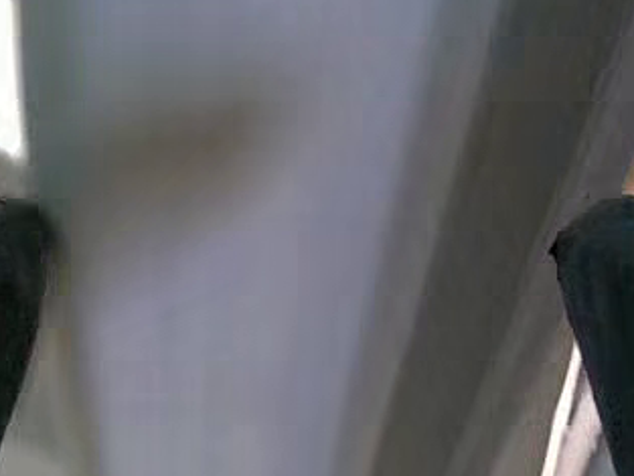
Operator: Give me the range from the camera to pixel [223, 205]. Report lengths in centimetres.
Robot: About 10.6 cm from the camera.
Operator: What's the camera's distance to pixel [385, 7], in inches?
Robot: Around 4.2 in.
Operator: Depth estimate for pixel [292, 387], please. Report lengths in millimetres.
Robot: Close to 147 mm.
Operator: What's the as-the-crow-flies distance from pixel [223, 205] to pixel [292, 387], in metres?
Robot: Around 0.052 m, point to point.
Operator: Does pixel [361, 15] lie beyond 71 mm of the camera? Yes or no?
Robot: Yes.
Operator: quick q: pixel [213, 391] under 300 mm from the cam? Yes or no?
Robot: Yes.
